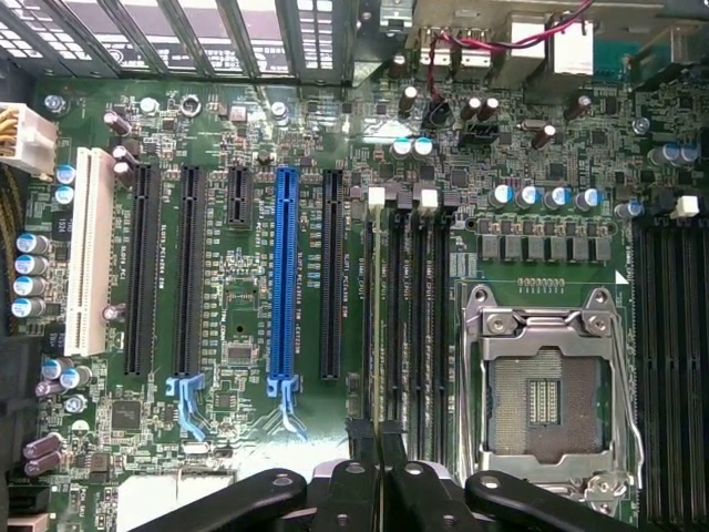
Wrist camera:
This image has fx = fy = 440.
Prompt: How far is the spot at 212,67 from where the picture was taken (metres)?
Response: 0.190 m

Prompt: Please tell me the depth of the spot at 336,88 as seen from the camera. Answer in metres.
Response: 0.203 m

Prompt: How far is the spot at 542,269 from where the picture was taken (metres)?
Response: 0.200 m

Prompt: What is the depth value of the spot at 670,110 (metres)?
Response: 0.210 m

